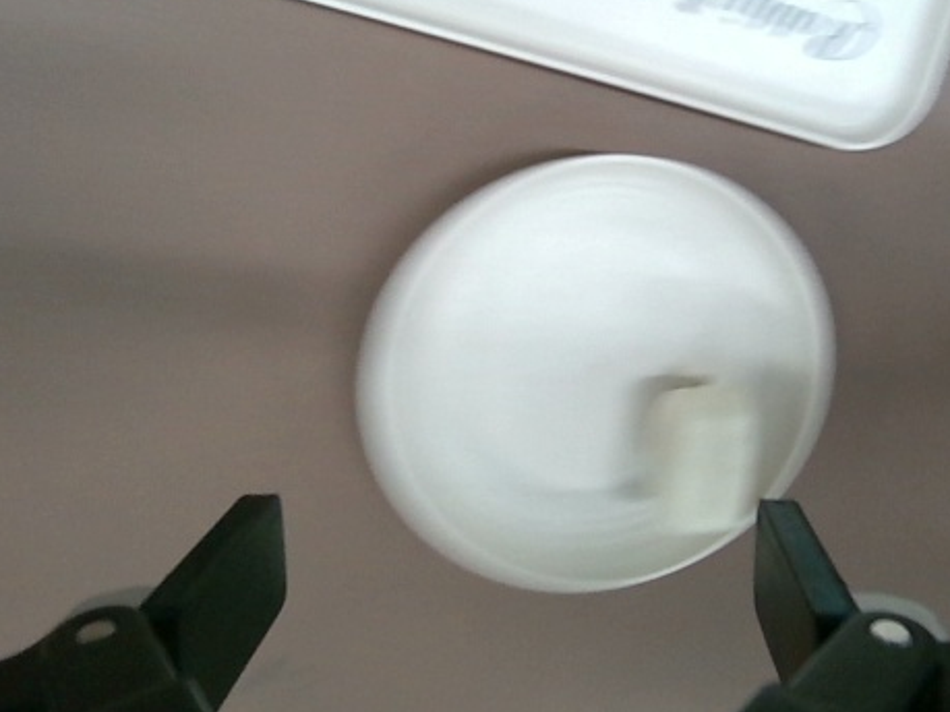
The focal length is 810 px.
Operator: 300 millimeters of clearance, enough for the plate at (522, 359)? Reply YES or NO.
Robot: YES
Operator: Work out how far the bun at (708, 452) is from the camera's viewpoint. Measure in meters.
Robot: I'd say 0.354 meters.
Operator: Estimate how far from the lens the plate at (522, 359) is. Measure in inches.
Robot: Somewhere near 14.0 inches.
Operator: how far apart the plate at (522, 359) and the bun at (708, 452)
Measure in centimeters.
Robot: It's about 9.2 centimeters.
